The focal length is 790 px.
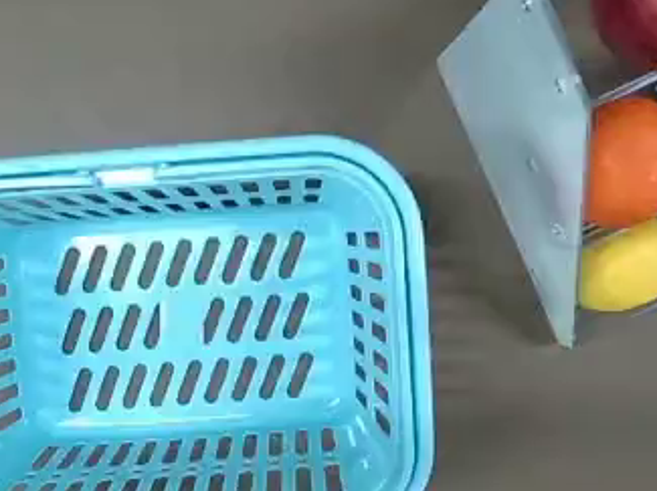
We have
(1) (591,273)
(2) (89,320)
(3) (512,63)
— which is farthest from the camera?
(2) (89,320)

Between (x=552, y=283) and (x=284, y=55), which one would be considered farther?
(x=284, y=55)

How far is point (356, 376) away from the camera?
0.58m

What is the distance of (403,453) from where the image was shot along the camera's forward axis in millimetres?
439

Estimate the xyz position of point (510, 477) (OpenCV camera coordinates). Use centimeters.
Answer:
(14.6, 18.7, 62.1)

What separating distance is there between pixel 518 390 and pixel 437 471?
3.57 inches

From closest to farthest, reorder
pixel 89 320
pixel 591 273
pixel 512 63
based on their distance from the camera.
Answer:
pixel 512 63 < pixel 591 273 < pixel 89 320

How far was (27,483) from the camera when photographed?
50.7 cm

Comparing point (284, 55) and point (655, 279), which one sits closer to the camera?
point (655, 279)

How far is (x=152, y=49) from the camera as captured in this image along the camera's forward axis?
0.60 meters

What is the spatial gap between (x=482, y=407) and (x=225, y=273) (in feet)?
0.75

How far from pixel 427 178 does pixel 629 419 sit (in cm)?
25.0

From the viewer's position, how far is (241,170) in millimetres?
432

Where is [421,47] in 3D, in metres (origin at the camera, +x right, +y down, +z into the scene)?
(0.068, -0.145, 0.612)

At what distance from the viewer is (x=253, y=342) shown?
0.61 meters

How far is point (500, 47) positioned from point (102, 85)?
0.985 ft

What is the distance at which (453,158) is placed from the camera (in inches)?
24.21

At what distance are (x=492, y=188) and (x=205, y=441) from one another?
0.29 m

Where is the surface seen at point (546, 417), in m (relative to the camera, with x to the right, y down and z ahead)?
(0.173, 0.137, 0.621)

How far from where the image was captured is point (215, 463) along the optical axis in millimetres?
534

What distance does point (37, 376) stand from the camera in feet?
1.97

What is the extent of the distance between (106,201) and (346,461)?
0.23m

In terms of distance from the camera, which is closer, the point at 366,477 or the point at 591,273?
the point at 366,477
